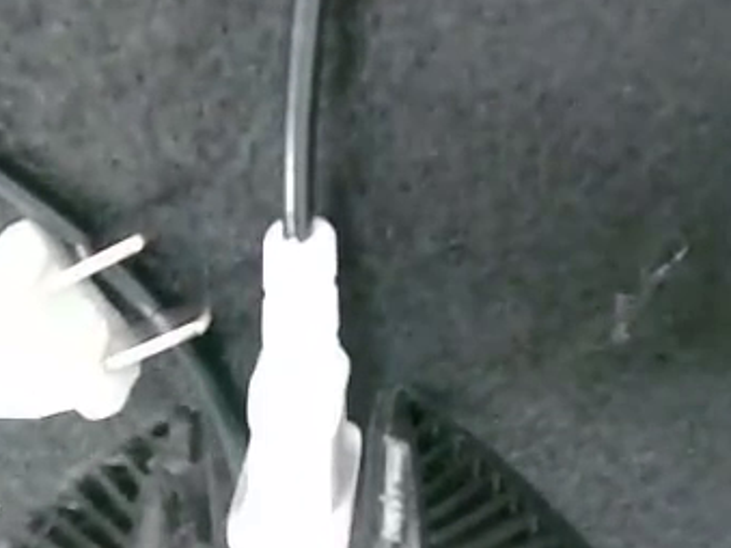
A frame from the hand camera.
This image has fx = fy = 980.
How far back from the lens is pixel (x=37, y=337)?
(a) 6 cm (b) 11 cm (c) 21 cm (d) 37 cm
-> (b)
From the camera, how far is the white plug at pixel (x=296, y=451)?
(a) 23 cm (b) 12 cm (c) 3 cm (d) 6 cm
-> (b)
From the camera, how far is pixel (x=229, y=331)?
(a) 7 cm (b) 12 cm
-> (b)
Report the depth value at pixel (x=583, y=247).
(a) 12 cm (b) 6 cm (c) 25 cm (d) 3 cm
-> (a)
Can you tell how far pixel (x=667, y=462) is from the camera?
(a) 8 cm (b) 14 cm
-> (b)
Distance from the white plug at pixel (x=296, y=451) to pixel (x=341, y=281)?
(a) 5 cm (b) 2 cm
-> (b)
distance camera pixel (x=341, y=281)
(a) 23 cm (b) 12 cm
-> (b)
